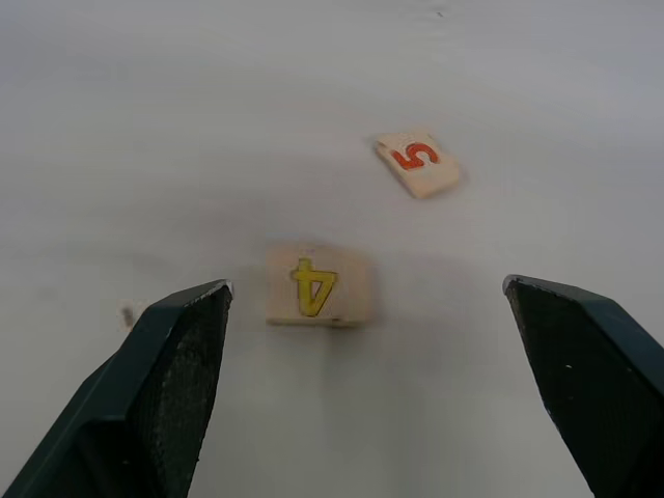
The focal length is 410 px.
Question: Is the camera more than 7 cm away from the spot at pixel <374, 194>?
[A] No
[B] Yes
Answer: [B] Yes

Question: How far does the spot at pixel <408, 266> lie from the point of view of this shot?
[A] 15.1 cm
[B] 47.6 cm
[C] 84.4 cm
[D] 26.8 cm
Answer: [A] 15.1 cm

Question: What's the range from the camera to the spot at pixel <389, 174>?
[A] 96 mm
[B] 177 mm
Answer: [B] 177 mm

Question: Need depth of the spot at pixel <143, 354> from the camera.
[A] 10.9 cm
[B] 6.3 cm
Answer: [B] 6.3 cm

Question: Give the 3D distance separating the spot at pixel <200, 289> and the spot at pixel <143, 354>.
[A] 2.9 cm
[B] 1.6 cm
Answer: [A] 2.9 cm

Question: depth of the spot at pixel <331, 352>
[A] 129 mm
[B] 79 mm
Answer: [A] 129 mm

